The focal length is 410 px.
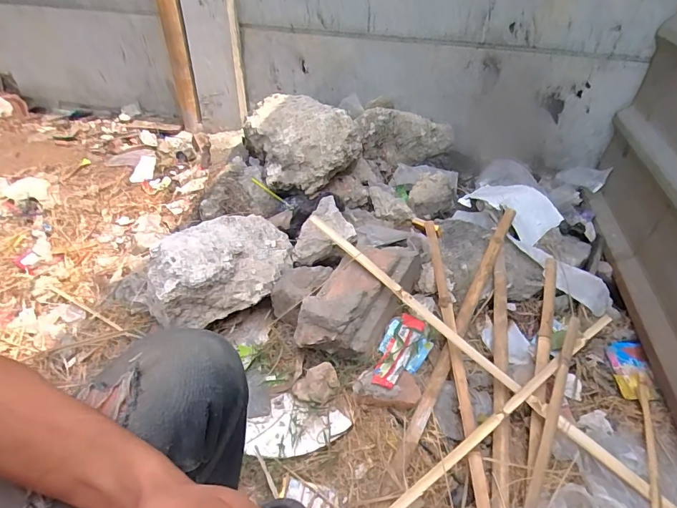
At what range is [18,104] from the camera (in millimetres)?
1607

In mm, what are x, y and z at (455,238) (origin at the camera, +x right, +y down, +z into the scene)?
(336, -44, 1173)

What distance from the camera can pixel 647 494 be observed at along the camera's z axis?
2.325ft

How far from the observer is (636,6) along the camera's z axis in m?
1.118

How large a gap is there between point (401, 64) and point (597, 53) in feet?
1.909

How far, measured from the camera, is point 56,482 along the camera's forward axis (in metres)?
0.289

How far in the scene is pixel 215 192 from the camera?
1.178 meters

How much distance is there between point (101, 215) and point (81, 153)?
39.7 centimetres

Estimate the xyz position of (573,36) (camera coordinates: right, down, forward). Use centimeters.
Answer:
(69.4, -64.2, 120.8)

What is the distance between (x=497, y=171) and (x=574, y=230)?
311 millimetres

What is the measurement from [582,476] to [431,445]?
26.0 centimetres

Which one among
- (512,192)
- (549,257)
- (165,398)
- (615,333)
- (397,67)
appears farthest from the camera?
(397,67)

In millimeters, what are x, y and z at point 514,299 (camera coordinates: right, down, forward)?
(466, 120, 1079)

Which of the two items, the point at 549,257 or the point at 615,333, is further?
the point at 549,257

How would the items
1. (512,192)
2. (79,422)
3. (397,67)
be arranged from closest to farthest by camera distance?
1. (79,422)
2. (512,192)
3. (397,67)

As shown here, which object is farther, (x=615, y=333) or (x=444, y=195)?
(x=444, y=195)

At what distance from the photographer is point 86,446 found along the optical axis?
29.5 cm

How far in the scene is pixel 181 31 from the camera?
134.8 centimetres

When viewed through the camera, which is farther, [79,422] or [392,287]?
[392,287]

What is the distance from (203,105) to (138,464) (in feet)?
4.882

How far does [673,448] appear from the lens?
2.572ft

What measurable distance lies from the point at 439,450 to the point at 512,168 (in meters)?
0.941

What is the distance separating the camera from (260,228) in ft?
3.437
